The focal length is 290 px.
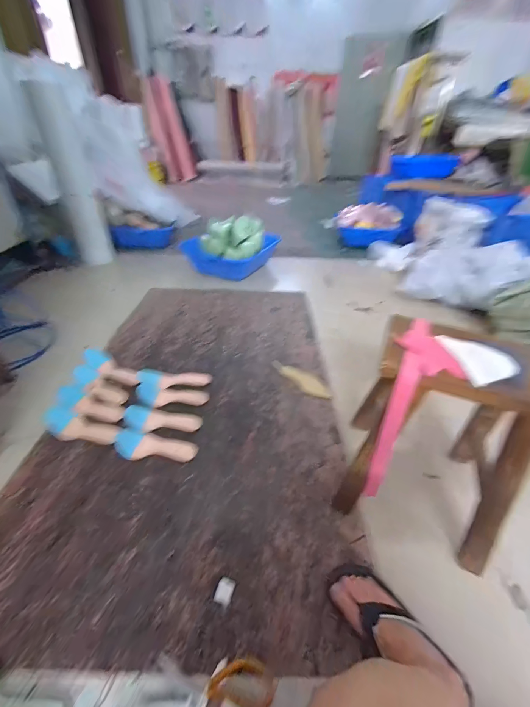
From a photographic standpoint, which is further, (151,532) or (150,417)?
(150,417)

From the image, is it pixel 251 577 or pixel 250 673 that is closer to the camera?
pixel 250 673

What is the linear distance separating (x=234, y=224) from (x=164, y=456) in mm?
1333

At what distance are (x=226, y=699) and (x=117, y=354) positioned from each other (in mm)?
1011

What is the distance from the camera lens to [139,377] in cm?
99.8

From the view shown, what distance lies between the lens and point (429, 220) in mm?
1972

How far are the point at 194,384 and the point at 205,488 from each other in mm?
381

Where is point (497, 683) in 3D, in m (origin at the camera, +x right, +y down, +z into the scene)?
(0.398, 0.566, 0.493)

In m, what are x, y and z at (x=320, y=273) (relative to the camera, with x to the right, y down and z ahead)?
(0.390, -0.563, 2.022)

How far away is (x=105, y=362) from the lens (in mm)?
1130

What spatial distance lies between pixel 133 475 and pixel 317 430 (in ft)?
1.803

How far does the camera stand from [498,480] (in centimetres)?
55.0

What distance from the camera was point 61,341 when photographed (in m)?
1.227

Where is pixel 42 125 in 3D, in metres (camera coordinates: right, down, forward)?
(-1.350, -1.377, 1.743)

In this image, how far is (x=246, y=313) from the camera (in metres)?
1.501

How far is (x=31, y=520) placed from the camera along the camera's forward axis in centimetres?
68.1

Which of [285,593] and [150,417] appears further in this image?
[150,417]

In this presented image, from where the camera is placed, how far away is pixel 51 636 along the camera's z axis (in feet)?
1.739

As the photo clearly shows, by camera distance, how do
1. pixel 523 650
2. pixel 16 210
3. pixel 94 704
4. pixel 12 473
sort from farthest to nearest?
pixel 16 210 > pixel 12 473 > pixel 523 650 > pixel 94 704

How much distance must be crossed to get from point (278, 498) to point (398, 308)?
1.487 metres

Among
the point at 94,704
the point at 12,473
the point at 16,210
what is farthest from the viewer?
the point at 16,210

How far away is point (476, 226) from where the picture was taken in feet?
5.894

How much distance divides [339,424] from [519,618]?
1.760 feet
